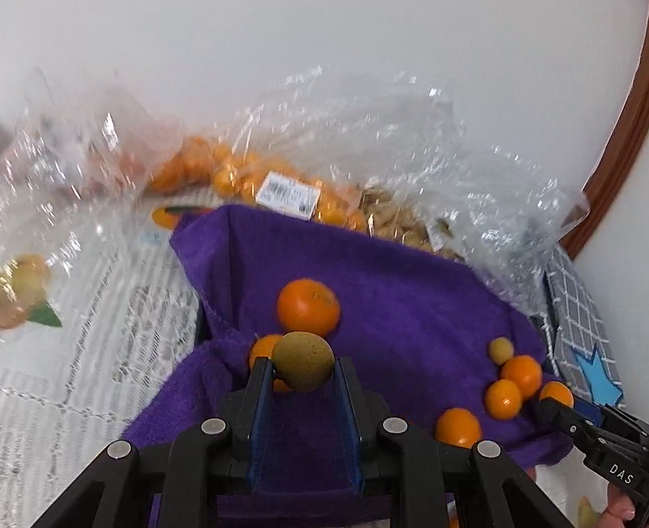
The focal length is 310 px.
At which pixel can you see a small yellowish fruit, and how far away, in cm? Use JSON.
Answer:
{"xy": [501, 351], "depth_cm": 25.4}

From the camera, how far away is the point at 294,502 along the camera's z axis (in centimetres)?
9.8

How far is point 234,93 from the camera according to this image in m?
0.329

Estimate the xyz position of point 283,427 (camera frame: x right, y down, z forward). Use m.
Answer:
(-0.022, 0.088, 0.152)

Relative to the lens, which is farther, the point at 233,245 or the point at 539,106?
the point at 539,106

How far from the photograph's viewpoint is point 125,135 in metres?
0.204

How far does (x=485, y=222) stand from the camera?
0.346 m

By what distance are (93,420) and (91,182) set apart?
0.167 meters

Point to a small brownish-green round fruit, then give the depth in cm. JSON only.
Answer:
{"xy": [302, 360], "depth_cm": 11.9}

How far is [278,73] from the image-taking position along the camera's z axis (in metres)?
0.325

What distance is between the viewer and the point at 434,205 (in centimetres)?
34.2

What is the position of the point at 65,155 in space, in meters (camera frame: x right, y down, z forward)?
(-0.196, -0.090, 0.169)

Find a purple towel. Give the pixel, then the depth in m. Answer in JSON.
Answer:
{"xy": [384, 285], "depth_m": 0.287}

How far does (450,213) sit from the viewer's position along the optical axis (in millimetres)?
339

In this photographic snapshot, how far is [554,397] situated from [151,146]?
0.400 m

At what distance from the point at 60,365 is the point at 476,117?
1.809ft

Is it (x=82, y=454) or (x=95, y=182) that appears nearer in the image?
(x=82, y=454)

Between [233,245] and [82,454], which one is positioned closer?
[82,454]

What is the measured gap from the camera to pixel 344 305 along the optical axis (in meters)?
0.246

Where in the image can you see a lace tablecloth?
(28,366)

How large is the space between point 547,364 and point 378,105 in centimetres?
34.2
